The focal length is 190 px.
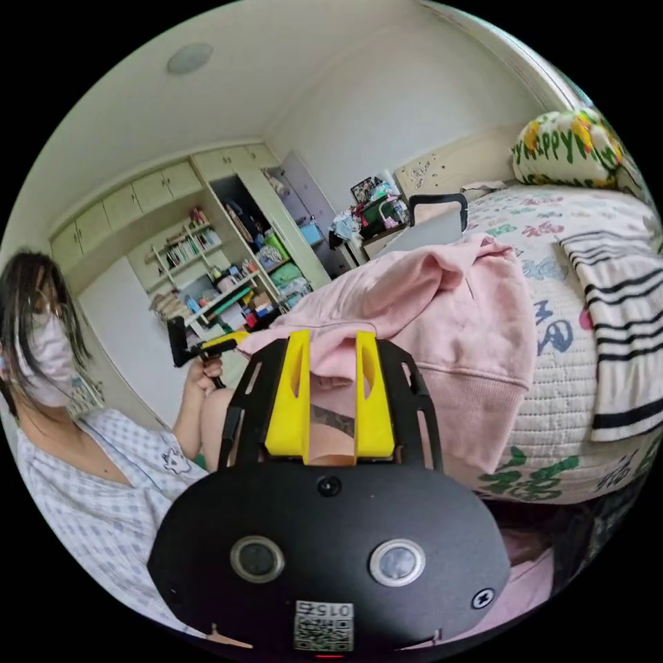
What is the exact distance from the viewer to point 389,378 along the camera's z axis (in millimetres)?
84

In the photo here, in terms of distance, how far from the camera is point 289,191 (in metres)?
2.643

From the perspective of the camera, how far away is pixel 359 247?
2155 mm

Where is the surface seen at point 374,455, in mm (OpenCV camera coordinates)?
(14, 41, 57)

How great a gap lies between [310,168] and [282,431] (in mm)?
3296

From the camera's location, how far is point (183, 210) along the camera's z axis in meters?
1.848

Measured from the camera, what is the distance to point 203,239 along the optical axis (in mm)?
2172

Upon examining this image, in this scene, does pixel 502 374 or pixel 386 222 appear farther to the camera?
pixel 386 222

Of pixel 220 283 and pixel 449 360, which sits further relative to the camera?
pixel 220 283

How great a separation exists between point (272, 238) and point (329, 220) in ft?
3.096

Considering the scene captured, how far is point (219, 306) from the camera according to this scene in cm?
204.6

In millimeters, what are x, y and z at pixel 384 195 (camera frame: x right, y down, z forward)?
(542, -1452, 1699)

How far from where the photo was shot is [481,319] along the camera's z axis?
17.2 centimetres

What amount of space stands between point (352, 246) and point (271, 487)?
2.417 metres

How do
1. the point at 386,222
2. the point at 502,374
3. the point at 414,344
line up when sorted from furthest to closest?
the point at 386,222 > the point at 414,344 > the point at 502,374

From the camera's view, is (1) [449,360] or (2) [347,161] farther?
(2) [347,161]

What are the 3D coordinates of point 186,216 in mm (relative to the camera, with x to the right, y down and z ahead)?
(-2103, -1692, 2018)

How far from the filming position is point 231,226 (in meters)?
1.992

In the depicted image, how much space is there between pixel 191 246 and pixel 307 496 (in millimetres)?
3022

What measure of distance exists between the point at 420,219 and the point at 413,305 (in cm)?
160.4

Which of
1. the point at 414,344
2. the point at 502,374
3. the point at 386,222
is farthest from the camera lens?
the point at 386,222

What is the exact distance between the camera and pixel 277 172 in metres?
2.459

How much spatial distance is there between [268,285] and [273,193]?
4.685ft
